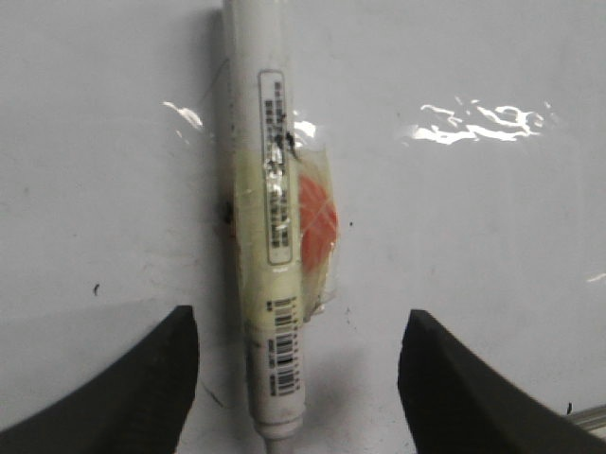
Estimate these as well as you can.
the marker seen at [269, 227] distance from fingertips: 3 cm
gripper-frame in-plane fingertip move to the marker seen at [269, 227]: 1 cm left and 3 cm up
